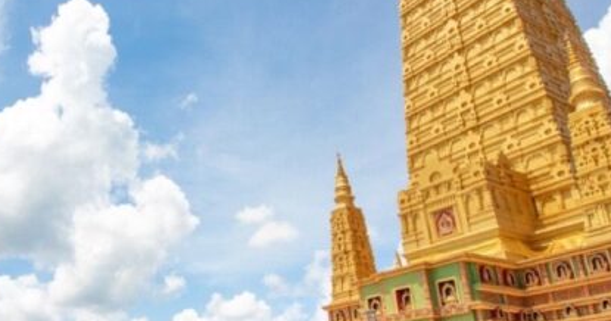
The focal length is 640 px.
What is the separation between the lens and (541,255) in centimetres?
4942

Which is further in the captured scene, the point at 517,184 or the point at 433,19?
the point at 433,19

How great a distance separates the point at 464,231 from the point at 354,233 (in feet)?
48.0

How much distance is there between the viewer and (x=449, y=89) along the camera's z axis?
6155cm

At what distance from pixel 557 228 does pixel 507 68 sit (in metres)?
14.4

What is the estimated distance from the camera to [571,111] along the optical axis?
56.2 m

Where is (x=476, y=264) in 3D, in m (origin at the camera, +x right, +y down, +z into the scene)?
(10.71, 7.07, 46.59)

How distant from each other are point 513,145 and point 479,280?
14.3m

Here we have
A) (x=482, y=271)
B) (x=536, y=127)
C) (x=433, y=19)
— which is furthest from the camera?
(x=433, y=19)

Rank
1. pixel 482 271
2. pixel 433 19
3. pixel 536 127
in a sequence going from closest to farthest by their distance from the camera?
1. pixel 482 271
2. pixel 536 127
3. pixel 433 19

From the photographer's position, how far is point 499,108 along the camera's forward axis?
190 feet

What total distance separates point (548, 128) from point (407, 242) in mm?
13609

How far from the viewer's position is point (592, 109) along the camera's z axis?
5201 cm

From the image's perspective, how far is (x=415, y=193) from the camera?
2126 inches

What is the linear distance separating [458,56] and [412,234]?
719 inches

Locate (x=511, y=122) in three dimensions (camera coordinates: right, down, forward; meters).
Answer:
(15.57, -2.85, 57.22)

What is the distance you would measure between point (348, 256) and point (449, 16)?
23899mm

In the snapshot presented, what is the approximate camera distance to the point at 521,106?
187ft

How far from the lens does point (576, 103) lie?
5435 cm

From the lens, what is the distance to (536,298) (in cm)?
4849

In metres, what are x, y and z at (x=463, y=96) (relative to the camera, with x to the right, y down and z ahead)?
(12.60, -5.35, 60.31)

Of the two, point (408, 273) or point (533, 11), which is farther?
point (533, 11)

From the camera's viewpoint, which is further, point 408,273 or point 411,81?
point 411,81
